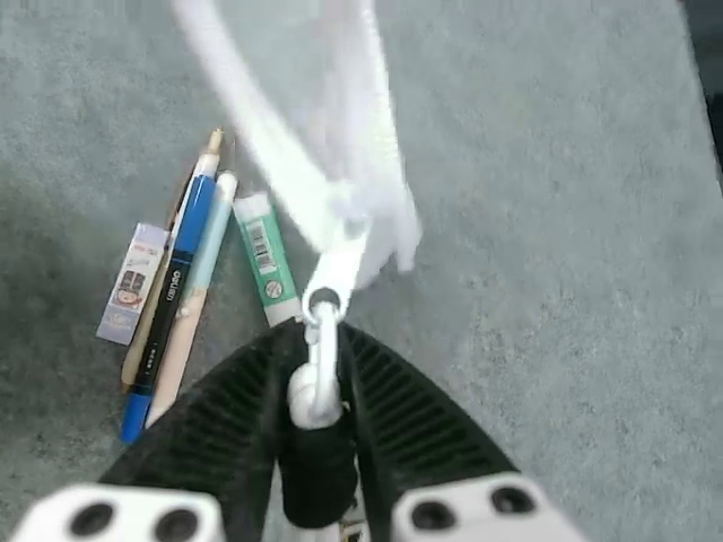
Input: What depth would a depth sensor at the camera report for pixel 166,111, in millimeters? Leave out the unit.
Output: 272
Input: Compute the depth of pixel 129,368 in camera coordinates. In millimeters, please. Leave out the unit.
Output: 258
Input: Pixel 97,468 closer than pixel 615,315? Yes or no?
Output: Yes
Input: I'm trying to figure out if pixel 131,359 or pixel 572,500 is closer to the camera. Which?
Output: pixel 131,359
Input: Check whether the distance from the camera to pixel 425,119 is below 150 millimetres. Yes or no?
Output: No
Input: I want to know how far pixel 572,500 is from pixel 166,111. In millimeters, please. Leave out the unit.
Output: 363
